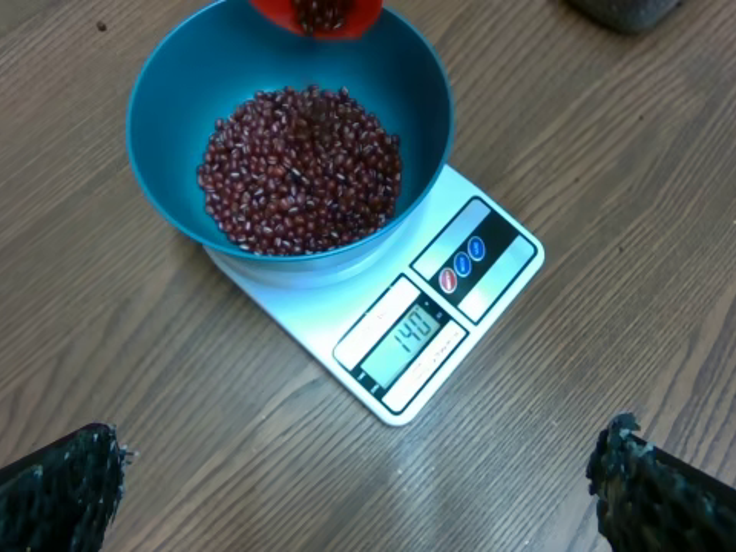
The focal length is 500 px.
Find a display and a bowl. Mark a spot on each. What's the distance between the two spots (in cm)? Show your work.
Display: at (414, 330), depth ≈ 30.3 cm
Bowl: at (227, 55), depth ≈ 29.8 cm
Difference across the image ≈ 20.0 cm
Depth difference = 30.3 - 29.8 = 0.5 cm
Straight-line distance = sqrt(difference across the image^2 + depth difference^2) = sqrt(20.0^2 + 0.5^2) = 20.0 cm
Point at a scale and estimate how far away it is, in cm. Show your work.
Position in the image: (390, 313)
Edge pixels: (302, 342), (460, 174)
Span in pixels = sqrt((460 - 302)^2 + (342 - 174)^2) = 231 px
Physical span ≈ 15.0 cm
Depth = focal length * physical span / span in pixels = 500 * 15.0 / 231 = 32.5 cm
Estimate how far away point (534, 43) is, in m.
0.395
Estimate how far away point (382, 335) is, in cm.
30.1
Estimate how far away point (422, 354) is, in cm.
30.0
